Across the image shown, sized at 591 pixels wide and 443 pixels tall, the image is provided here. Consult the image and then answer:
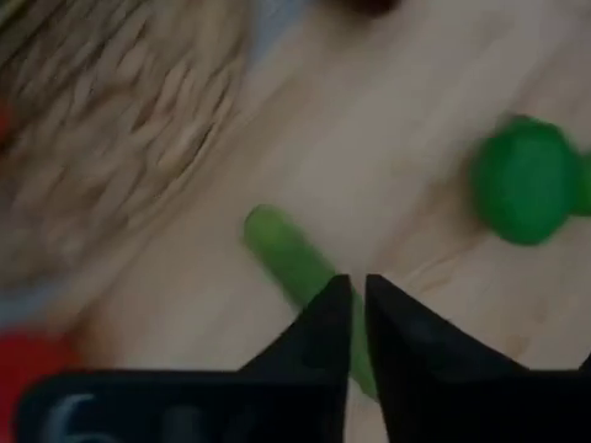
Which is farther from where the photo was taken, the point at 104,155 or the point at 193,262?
the point at 193,262

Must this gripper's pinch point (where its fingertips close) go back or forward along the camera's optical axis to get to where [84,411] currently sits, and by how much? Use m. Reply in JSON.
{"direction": "back", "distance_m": 0.073}

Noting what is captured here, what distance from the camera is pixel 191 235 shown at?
0.27m

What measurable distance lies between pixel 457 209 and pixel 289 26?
182 millimetres

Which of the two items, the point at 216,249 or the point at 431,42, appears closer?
the point at 216,249

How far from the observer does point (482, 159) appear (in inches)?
10.46

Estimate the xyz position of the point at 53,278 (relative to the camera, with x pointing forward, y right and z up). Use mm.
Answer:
(252, -147, -35)

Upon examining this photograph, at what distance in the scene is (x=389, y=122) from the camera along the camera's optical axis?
28.9 centimetres

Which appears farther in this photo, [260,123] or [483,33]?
[483,33]

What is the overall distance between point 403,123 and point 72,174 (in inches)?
8.68

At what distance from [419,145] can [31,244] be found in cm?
26.1

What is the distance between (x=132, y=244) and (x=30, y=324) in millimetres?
76

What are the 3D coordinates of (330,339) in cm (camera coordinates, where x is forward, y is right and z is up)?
(6.8, 0.6, -2.0)

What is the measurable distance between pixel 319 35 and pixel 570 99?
0.22m

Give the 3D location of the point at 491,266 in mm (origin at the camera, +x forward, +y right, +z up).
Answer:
(310, 159, -36)

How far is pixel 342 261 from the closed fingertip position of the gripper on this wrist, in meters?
0.18

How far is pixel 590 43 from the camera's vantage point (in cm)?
31.8

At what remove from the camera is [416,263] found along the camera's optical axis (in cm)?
29.8

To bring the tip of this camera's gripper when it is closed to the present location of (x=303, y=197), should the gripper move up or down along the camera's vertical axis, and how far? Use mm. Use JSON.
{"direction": "up", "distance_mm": 37}

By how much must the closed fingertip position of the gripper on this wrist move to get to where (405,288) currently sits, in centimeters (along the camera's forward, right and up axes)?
(19.0, 6.6, -3.1)

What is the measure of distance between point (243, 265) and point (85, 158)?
115 mm

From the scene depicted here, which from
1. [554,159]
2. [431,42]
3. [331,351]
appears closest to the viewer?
[331,351]

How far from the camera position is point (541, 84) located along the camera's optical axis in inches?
12.23

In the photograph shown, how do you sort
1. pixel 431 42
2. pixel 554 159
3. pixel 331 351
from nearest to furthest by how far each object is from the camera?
pixel 331 351 < pixel 554 159 < pixel 431 42

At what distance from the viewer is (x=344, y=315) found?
7.9 cm

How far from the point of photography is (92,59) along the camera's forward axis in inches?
9.56

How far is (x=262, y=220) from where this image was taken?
0.27 metres
